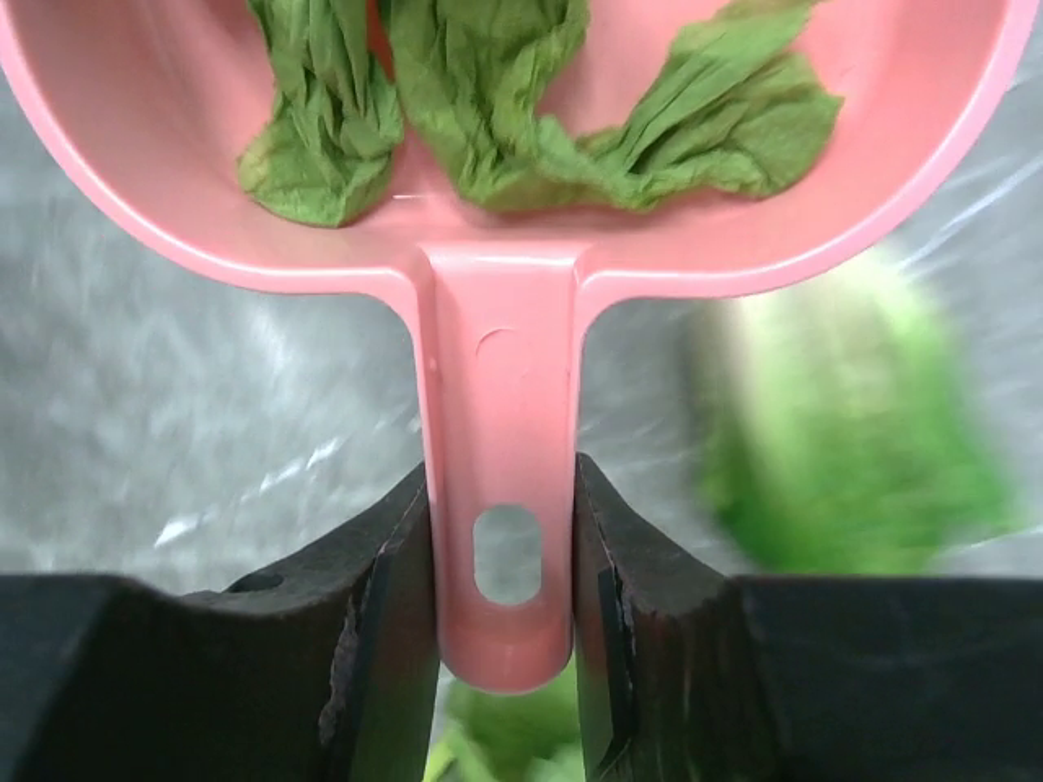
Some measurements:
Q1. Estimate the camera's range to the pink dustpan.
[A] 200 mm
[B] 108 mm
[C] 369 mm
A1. [B]

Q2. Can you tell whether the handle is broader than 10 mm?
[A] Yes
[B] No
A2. [A]

